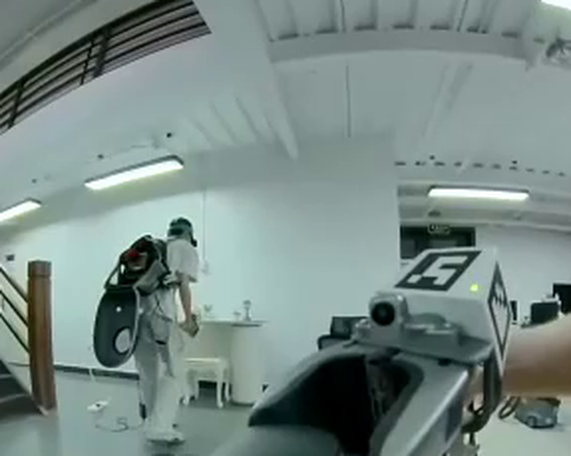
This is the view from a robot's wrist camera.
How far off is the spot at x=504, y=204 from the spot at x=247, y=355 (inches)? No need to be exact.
About 171 inches
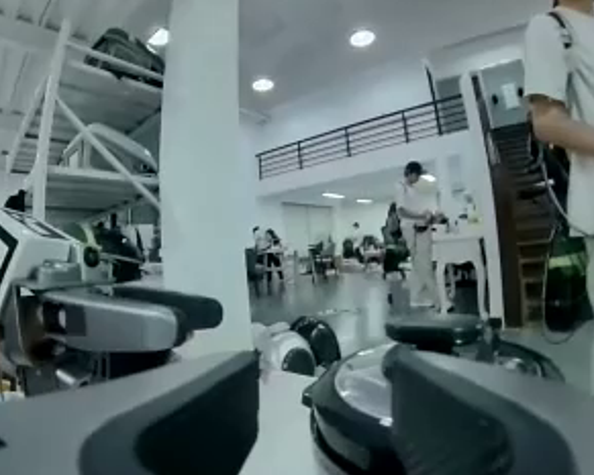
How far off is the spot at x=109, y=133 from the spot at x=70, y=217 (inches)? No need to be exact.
About 39 inches
